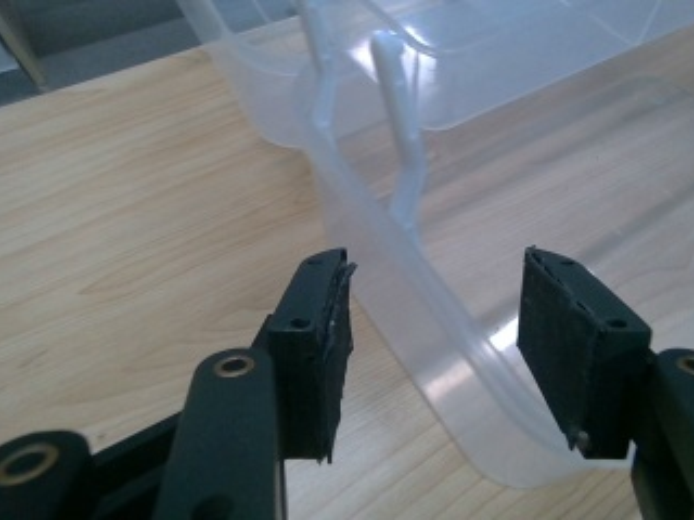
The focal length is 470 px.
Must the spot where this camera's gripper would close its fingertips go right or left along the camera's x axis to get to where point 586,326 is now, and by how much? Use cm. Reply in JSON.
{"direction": "right", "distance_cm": 2.0}

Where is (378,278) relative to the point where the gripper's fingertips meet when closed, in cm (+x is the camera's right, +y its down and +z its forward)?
(-0.2, 0.3, 14.5)

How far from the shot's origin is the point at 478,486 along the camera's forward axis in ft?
0.652

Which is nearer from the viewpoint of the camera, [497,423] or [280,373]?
[280,373]

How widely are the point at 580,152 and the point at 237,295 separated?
0.239m

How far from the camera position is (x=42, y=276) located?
269 millimetres

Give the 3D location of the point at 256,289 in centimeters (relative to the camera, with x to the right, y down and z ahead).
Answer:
(-4.8, 1.6, 25.8)

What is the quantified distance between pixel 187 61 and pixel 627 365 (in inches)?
15.11

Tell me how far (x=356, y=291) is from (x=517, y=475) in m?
0.117

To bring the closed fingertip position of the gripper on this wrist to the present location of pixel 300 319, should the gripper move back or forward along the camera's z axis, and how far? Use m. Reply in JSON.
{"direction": "back", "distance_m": 0.035}

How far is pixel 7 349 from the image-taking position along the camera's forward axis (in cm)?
24.6

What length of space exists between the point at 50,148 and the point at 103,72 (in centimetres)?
111.9

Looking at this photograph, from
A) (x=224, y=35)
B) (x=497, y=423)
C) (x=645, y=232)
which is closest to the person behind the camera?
(x=497, y=423)

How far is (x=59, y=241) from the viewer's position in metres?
0.282

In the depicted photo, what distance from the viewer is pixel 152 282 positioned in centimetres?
26.4

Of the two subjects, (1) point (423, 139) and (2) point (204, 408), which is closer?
(2) point (204, 408)

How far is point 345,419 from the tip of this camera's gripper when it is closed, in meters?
0.126

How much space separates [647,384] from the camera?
6.8 centimetres

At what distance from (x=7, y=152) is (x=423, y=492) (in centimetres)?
32.9

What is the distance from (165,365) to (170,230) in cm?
8.4

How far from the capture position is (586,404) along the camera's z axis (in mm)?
73

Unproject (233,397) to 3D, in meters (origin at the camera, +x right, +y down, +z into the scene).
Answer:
(-0.015, 0.019, 0.065)

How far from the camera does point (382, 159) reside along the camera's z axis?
12.24 inches

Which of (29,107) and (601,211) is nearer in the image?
(601,211)

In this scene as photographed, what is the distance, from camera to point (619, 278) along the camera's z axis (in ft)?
0.824

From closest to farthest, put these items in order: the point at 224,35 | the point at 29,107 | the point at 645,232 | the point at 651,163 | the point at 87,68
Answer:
the point at 645,232 < the point at 651,163 < the point at 29,107 < the point at 224,35 < the point at 87,68

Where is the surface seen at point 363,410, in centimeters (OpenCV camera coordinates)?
(0.8, 7.0, 21.9)
